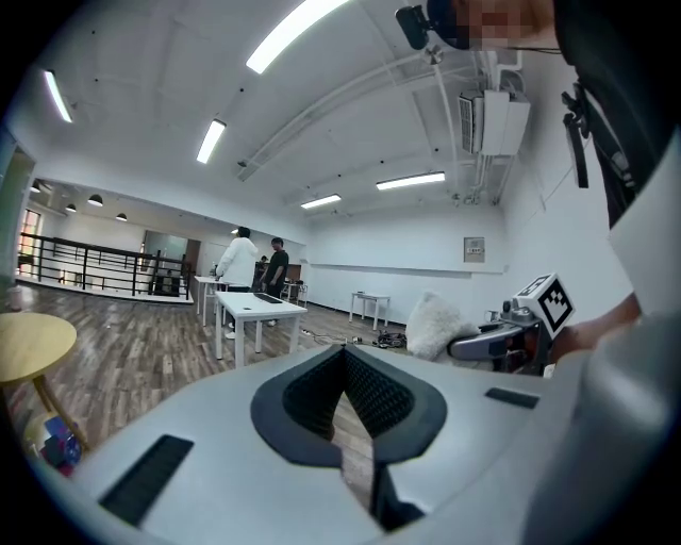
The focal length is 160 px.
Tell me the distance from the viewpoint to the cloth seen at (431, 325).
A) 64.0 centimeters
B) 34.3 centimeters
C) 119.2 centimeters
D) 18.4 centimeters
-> D
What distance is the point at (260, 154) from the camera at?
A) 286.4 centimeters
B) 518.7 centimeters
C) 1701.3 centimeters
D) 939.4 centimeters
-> A
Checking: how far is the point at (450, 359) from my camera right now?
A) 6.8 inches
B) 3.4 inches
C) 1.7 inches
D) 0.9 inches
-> A
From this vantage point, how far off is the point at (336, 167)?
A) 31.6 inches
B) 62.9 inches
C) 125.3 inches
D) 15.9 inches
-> C
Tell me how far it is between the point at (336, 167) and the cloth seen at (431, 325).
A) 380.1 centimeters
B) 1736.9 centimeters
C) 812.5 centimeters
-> A
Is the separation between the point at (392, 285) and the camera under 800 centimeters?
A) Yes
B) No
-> A
